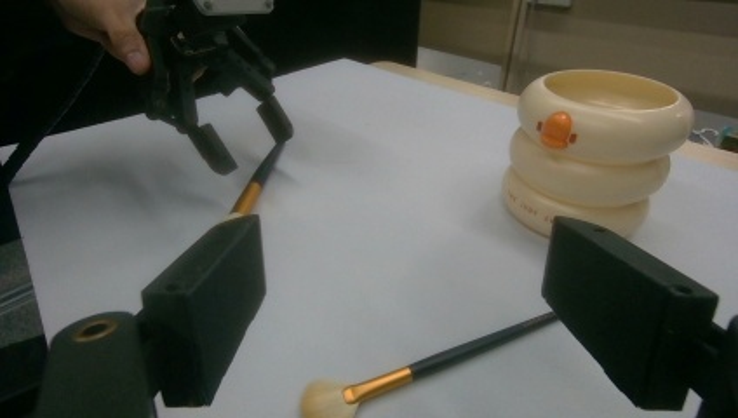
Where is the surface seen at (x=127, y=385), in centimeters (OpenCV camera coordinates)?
(-3.2, 2.3, 4.9)

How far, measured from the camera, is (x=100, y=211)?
0.320 meters

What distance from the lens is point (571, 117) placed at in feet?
0.737

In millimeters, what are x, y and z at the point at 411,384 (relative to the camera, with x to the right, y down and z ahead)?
(22, 89, 191)

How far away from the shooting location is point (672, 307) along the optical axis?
6.4 centimetres

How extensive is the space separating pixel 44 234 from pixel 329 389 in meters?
0.273

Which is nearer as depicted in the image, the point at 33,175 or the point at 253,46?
the point at 253,46

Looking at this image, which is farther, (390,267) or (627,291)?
(390,267)

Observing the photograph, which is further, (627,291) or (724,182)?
(724,182)

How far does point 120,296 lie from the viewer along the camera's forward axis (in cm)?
24.5

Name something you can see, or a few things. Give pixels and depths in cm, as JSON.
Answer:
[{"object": "makeup brush", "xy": [416, 370], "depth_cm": 18.9}]

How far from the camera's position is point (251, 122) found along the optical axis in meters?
0.458

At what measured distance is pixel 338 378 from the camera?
0.640ft

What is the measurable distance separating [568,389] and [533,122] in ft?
0.517

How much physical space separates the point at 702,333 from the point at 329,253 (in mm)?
224

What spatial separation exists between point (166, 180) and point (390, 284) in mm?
247

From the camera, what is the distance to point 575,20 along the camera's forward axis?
1353 millimetres

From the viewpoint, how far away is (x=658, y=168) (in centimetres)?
23.5
